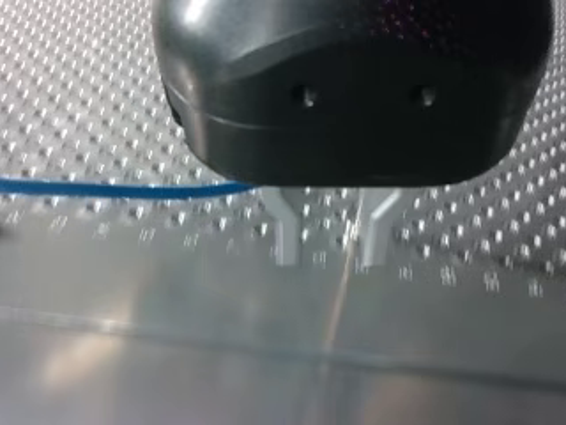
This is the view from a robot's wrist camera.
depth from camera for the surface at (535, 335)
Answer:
about 0.222 m
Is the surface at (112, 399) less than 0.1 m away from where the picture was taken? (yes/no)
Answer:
no
